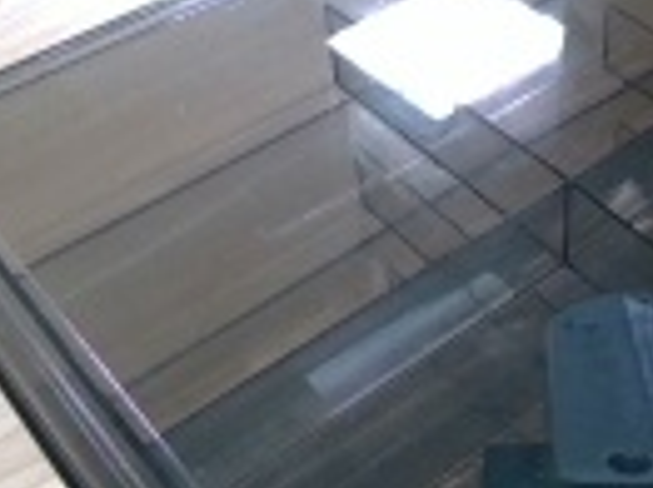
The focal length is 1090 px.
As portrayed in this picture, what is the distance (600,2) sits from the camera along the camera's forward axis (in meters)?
0.237

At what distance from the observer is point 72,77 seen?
0.177 m

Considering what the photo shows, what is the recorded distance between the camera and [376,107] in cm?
21.6

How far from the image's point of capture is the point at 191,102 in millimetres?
192

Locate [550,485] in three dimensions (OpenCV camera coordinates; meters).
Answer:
(0.017, 0.019, 0.082)

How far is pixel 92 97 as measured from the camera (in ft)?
0.593

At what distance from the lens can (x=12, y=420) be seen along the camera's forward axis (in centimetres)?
25.5

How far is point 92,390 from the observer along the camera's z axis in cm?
12.6

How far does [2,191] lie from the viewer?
0.589ft

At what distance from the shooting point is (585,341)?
0.104m

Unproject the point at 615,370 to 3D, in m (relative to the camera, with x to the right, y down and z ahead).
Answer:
(0.026, 0.011, 0.094)

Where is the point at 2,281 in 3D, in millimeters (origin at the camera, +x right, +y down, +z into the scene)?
(-38, 5, 141)
